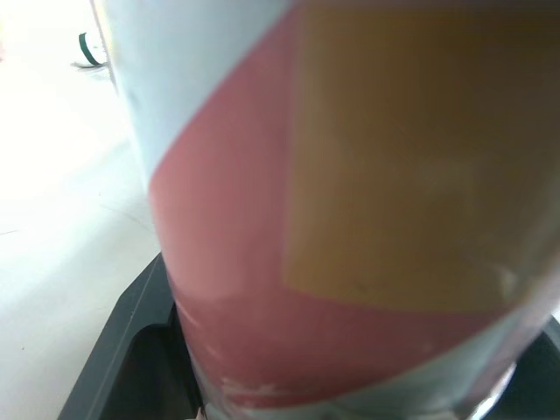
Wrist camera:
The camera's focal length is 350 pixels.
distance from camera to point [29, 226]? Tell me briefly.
Looks like 0.14 metres.
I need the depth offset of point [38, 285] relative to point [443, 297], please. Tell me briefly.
Roughly 0.06 metres.
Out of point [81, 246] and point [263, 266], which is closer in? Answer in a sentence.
Point [263, 266] is nearer.
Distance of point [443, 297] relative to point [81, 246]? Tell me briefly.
Roughly 0.13 metres in a straight line.
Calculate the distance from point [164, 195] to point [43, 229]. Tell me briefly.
About 0.11 metres.
